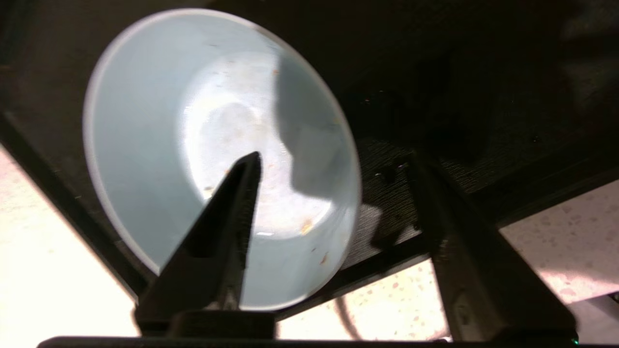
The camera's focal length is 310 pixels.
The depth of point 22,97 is 0.228 metres.
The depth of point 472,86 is 0.141 metres.
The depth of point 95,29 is 0.188 metres.
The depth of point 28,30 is 0.203 metres.
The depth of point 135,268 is 0.248 metres.
